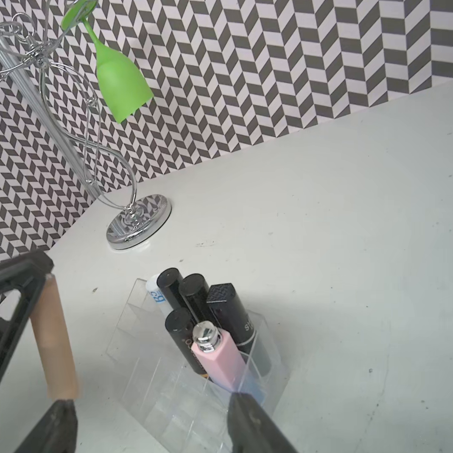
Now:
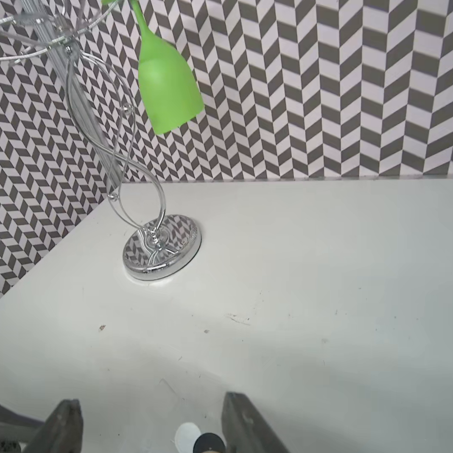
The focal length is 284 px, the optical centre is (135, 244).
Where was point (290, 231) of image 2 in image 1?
[241, 183]
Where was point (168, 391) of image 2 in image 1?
[154, 308]
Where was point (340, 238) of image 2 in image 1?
[278, 175]
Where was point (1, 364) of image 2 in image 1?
hidden
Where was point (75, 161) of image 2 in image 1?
[56, 179]
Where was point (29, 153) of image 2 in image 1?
[14, 173]
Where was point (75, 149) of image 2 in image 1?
[55, 169]
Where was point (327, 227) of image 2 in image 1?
[268, 171]
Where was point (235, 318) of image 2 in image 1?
[203, 247]
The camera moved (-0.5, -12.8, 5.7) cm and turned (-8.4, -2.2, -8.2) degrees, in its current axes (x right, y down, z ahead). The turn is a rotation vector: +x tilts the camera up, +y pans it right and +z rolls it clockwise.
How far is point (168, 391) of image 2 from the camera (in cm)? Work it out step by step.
In image 1: (154, 308)
Lens distortion: small, but non-square pixels can throw off triangulation
Depth ~ 32.0 cm
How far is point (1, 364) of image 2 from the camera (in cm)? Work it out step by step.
In image 1: hidden, so can't triangulate
Depth ~ 46.1 cm
